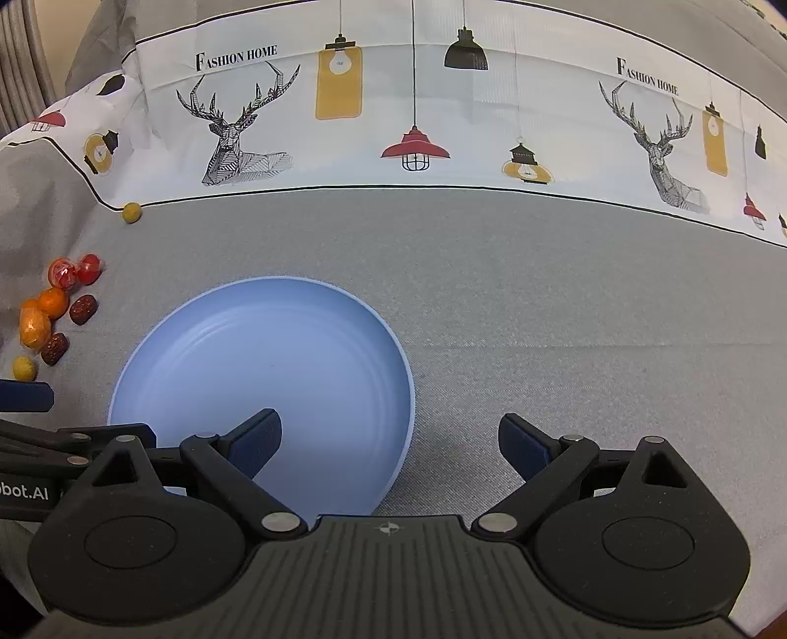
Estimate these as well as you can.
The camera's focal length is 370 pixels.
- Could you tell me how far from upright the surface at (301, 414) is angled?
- About 89°
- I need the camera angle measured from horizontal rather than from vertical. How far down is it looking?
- About 51°
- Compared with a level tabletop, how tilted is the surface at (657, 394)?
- About 0°
